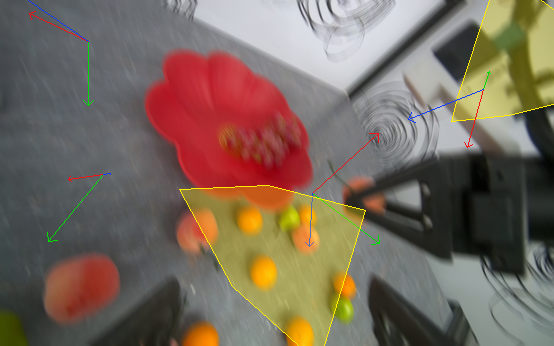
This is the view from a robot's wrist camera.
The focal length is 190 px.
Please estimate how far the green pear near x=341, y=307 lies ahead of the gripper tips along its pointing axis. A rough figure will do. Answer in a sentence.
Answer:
Looking down the gripper's axis, the fingertips are behind the green pear near x=341, y=307 by 11 centimetres.
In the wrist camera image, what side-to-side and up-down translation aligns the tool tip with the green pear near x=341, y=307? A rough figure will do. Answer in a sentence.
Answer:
In the wrist camera view, aligning the jaws with the green pear near x=341, y=307 takes a move of 10 centimetres right and 20 centimetres down.
